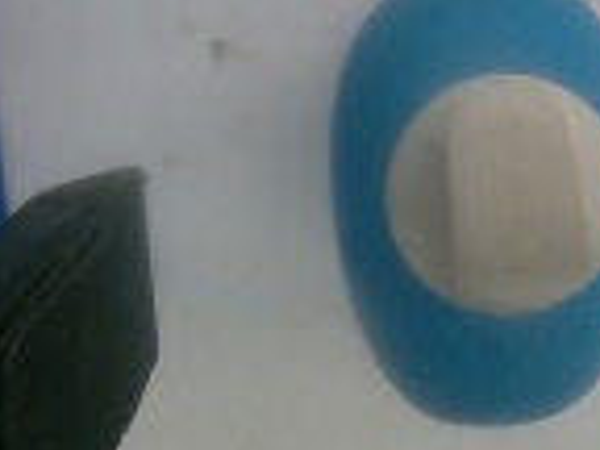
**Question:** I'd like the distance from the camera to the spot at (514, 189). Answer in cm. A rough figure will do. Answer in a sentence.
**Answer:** From the viewpoint of this photo, the spot at (514, 189) is 11 centimeters away.

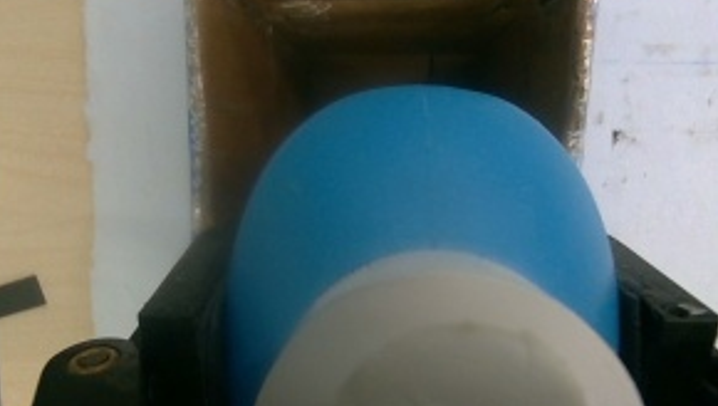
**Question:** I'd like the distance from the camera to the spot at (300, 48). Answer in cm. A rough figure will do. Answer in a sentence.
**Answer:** From the viewpoint of this photo, the spot at (300, 48) is 26 centimeters away.

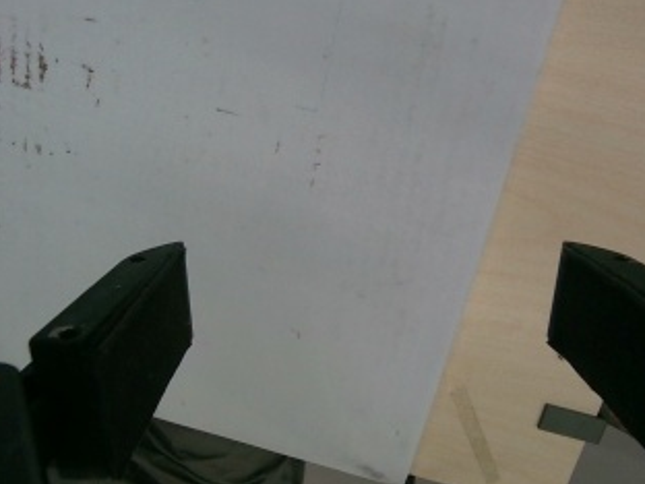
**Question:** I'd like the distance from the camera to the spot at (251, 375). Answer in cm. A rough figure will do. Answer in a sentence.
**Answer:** From the viewpoint of this photo, the spot at (251, 375) is 33 centimeters away.

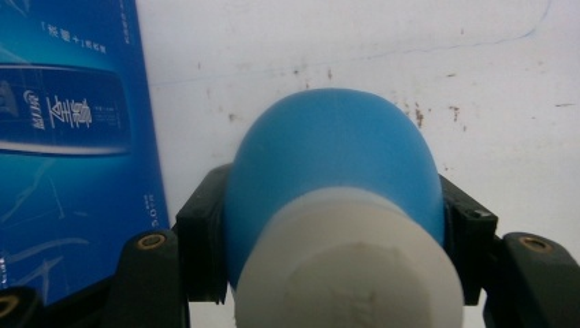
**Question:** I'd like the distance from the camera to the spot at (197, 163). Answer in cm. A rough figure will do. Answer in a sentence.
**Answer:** From the viewpoint of this photo, the spot at (197, 163) is 30 centimeters away.

